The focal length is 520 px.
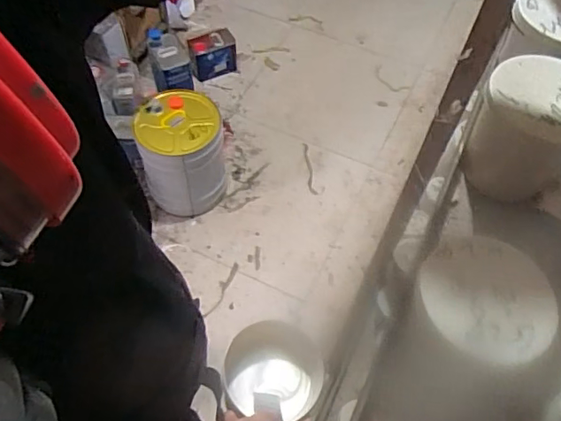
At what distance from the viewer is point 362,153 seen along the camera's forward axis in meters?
2.05

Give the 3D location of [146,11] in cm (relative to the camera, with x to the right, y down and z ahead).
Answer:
(-57.3, -84.9, 223.3)

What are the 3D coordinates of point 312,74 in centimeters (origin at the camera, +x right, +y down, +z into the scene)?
(14.1, -59.2, 227.8)

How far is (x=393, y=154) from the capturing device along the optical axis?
2.03m

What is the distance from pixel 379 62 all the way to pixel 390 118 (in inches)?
14.13

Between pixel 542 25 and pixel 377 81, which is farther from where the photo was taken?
pixel 377 81

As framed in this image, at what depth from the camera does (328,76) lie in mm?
2280

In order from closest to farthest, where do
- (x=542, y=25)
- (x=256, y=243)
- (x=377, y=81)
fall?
1. (x=542, y=25)
2. (x=256, y=243)
3. (x=377, y=81)

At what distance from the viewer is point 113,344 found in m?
0.49

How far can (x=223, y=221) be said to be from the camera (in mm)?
1825

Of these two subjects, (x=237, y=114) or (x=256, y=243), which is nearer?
(x=256, y=243)

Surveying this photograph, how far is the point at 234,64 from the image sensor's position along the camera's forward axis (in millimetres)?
2278

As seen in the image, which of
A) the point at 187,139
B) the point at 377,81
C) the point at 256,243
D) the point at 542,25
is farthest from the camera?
the point at 377,81

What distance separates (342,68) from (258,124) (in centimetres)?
48.6

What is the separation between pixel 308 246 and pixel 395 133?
62.6cm

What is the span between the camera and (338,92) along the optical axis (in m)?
2.23

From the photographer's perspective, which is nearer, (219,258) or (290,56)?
(219,258)

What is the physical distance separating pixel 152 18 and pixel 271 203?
3.668 ft

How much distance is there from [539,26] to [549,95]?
0.254 ft

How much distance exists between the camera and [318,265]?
1745mm

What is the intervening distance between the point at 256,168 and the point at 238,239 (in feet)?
1.01

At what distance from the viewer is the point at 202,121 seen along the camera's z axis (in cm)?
166.3

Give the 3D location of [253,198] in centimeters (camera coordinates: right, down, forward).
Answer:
(-9.7, -4.3, 188.2)
